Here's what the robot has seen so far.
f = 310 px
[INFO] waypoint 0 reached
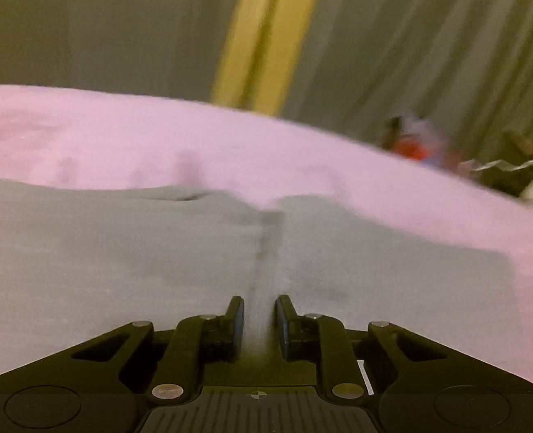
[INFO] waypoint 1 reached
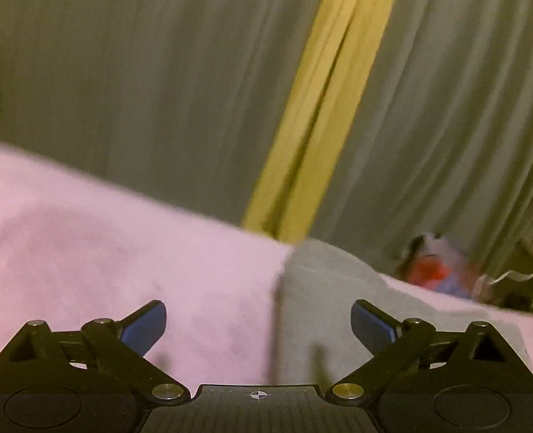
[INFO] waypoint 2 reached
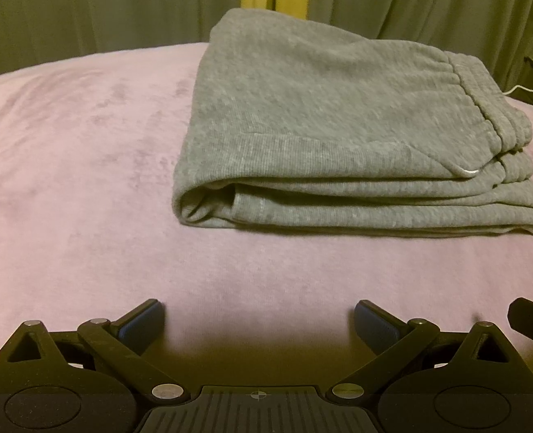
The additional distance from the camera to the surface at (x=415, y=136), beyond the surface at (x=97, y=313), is 4.7 cm.
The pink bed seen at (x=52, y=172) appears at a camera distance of 19.0 cm.
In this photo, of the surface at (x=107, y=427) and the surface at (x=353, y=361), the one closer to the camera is the surface at (x=107, y=427).
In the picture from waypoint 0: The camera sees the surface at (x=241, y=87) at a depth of 100.2 cm.
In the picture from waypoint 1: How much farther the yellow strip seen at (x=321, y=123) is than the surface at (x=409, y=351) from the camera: 90.5 cm.
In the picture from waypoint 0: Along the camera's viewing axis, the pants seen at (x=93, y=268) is 16.4 cm out.
